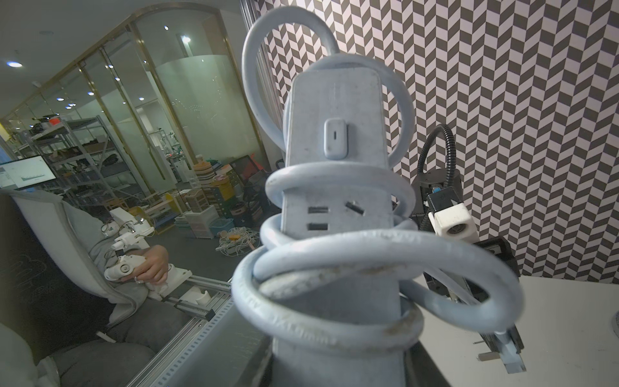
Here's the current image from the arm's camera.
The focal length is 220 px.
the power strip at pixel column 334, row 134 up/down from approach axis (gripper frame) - up by 2.8 inches
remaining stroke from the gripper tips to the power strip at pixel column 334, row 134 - 1.0 inches
